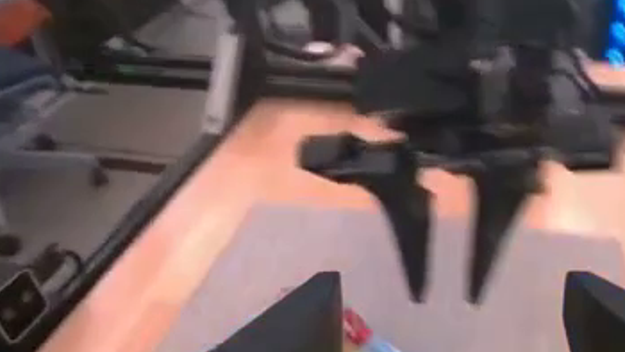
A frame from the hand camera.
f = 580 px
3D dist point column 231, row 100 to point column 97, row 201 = 145.1 centimeters.
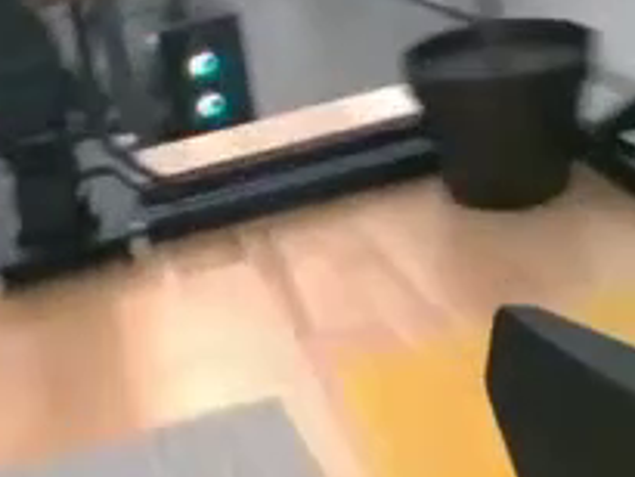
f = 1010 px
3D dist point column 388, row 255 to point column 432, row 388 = 21.5 centimeters.
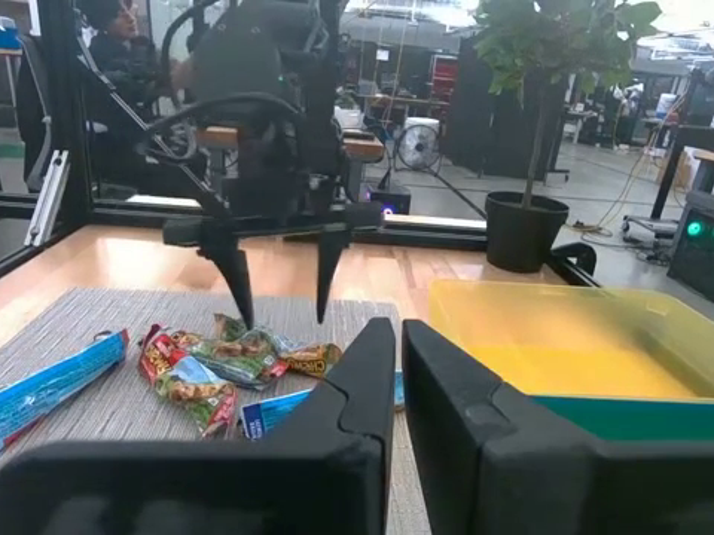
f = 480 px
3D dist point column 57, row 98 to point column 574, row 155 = 527.4 centimeters.
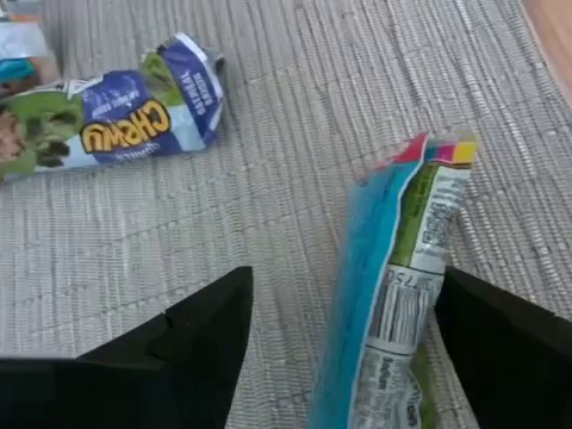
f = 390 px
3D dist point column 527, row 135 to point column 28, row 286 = 18.6 centimeters.
